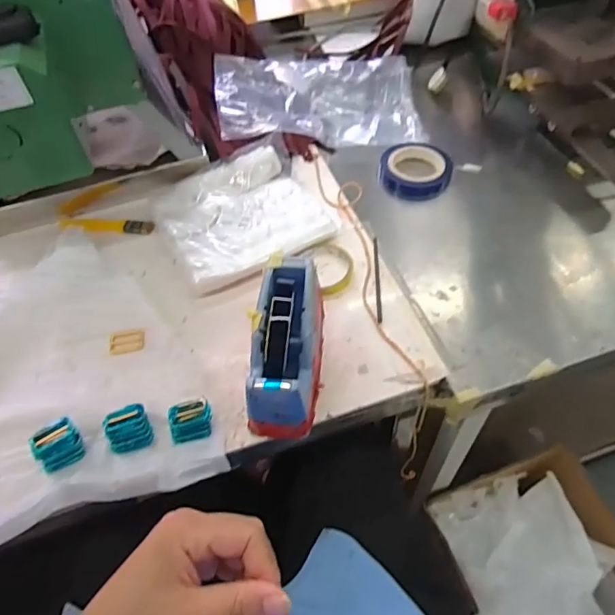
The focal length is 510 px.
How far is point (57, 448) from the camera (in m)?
0.560
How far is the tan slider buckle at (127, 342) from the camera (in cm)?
69.4
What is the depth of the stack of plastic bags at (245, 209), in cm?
79.7
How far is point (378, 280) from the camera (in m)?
0.724
